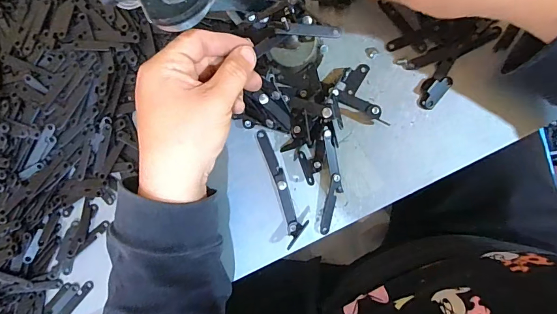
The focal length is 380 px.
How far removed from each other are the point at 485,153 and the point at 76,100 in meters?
0.349

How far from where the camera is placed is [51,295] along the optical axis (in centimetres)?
36.1

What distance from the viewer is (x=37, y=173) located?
350 millimetres

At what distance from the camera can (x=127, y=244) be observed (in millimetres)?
257

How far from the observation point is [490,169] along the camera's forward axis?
0.464 meters

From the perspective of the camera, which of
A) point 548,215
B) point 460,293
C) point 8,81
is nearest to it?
point 460,293

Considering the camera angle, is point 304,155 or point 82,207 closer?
point 304,155

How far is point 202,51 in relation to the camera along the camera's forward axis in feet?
0.892

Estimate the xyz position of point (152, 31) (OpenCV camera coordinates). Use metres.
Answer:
(-0.112, -0.111, 0.337)

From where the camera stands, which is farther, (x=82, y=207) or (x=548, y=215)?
(x=548, y=215)

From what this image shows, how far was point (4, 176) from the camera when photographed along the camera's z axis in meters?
0.348

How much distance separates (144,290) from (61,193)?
159 millimetres

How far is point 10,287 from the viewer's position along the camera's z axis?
0.357m

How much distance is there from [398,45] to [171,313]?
269 millimetres

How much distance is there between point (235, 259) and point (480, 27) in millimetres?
274

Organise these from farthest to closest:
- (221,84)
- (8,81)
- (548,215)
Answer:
(548,215) → (8,81) → (221,84)

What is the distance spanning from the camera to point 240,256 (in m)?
0.332

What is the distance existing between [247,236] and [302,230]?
2.02 inches

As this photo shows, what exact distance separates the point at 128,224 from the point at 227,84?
0.380ft

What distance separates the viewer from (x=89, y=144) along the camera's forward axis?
34.5 cm

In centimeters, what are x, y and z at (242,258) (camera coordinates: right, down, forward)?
(-3.1, 8.9, 33.2)

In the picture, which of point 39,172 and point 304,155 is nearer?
point 304,155

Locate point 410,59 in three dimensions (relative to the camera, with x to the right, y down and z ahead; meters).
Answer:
(0.107, -0.078, 0.305)
